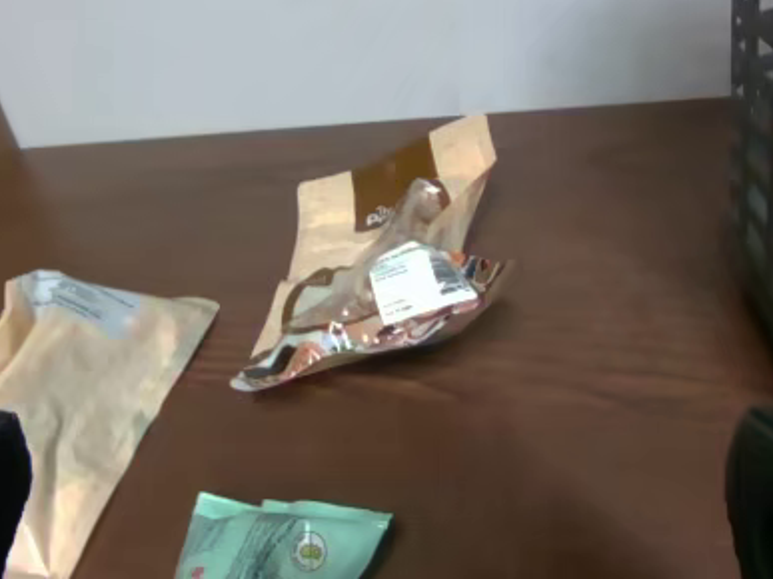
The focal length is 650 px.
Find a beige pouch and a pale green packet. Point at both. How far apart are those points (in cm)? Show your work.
Beige pouch: at (76, 362), depth ≈ 34.8 cm
Pale green packet: at (280, 540), depth ≈ 23.2 cm
Difference across the image ≈ 12.6 cm
Depth difference = 34.8 - 23.2 = 11.6 cm
Total distance = √(difference across the image² + depth difference²) = √(12.6² + 11.6²) = 17.1 cm
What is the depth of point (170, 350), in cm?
38.0
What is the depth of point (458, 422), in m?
0.31
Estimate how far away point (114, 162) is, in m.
0.67
